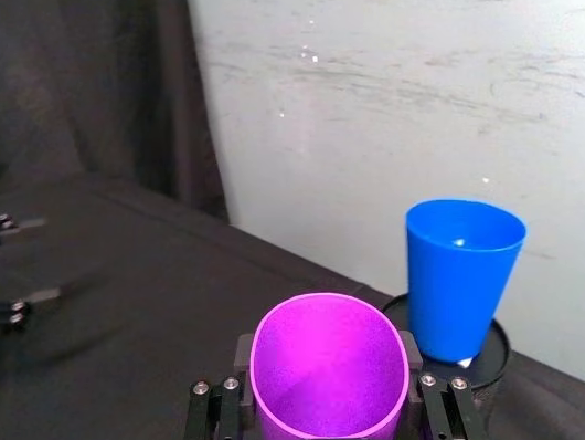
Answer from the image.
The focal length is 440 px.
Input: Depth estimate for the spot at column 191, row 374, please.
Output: From the viewpoint of this photo, the spot at column 191, row 374 is 376 millimetres away.
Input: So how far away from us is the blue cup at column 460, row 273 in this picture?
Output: The camera is separated from the blue cup at column 460, row 273 by 221 millimetres.
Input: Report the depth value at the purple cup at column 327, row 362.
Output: The depth at the purple cup at column 327, row 362 is 171 millimetres.
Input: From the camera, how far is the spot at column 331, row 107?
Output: The spot at column 331, row 107 appears at a camera distance of 763 millimetres.
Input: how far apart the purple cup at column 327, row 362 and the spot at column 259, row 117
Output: The vector from the purple cup at column 327, row 362 to the spot at column 259, row 117 has a length of 780 millimetres.
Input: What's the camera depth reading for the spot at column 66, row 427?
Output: The spot at column 66, row 427 is at a depth of 332 millimetres.
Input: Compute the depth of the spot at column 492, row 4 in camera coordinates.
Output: Measured from the camera, the spot at column 492, row 4 is 529 millimetres away.
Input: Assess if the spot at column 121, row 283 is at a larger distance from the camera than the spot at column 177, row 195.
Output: no
